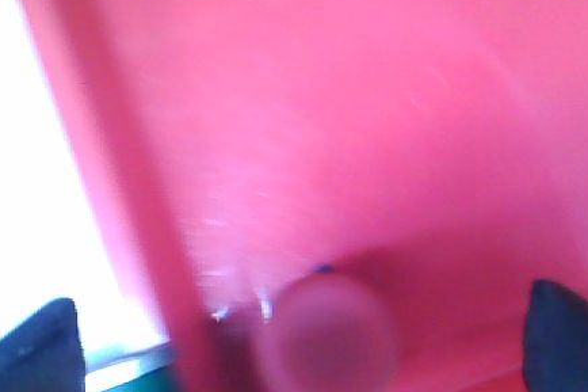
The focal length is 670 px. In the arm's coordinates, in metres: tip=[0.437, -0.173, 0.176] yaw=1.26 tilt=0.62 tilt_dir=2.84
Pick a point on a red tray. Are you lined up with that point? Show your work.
Red tray: pixel (432, 73)
Where the gripper would land, going straight down: (316, 340)
Offset right in the picture ≈ 0.052 m
Offset up in the picture ≈ 0.107 m
Picture right, in the arm's axes = (cos(yaw), sin(yaw)) = (cos(1.26), sin(1.26)) = (0.306, 0.952)
Picture up, in the arm's axes = (-sin(yaw), cos(yaw)) = (-0.952, 0.306)
Move = offset right × picture right + offset up × picture up = 0.052 × (0.306, 0.952) + 0.107 × (-0.952, 0.306) = (-0.086, 0.082) m
Target = tip + move = (0.437, -0.173) + (-0.086, 0.082) = (0.351, -0.091) m
Length of the move = √((-0.086)² + 0.082²) = 0.119 m
Lined up (within 0.02 m)? 0.119 ≥ 0.02, so no
